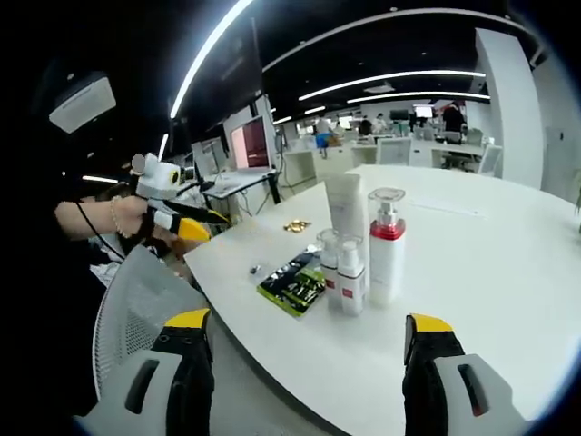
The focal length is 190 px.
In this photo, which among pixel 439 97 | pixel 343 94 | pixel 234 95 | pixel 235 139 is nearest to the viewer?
pixel 234 95

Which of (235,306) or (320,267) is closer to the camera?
(235,306)

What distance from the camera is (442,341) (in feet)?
0.203

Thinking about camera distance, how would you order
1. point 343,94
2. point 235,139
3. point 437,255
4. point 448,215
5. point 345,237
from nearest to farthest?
point 345,237, point 437,255, point 448,215, point 235,139, point 343,94

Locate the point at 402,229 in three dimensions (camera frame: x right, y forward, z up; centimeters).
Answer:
(11.5, 19.7, -0.4)

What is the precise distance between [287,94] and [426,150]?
4.243 metres

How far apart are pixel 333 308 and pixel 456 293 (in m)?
0.206

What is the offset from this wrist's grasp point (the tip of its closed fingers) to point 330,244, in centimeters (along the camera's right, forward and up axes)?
(2.3, 9.4, 3.3)

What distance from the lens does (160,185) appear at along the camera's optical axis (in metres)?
0.247

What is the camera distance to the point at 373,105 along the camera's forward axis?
4489 millimetres

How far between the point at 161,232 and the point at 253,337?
24.2 centimetres

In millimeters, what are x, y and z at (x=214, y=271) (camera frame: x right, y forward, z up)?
(-215, 427, -113)

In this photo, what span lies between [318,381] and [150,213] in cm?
34.0

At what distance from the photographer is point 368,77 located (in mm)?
3531

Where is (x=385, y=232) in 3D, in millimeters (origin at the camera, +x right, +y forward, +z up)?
(92, 197, -8)

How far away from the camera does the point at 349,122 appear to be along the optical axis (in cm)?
487.7

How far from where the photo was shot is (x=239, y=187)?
68.6cm

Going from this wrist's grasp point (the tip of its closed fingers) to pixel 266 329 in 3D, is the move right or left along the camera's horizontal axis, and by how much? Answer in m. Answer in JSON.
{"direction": "left", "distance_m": 0.065}

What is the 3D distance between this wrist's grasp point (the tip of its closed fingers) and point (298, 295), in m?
0.191

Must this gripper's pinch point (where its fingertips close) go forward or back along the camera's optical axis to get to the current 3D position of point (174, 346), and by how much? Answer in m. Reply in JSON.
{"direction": "back", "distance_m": 0.068}

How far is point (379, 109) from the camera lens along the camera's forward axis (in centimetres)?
443.3

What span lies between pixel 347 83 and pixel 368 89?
2.808 feet

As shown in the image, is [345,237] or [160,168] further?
[160,168]

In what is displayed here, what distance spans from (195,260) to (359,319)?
1.564 feet

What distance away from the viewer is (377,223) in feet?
0.680

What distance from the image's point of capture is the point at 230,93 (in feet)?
1.989
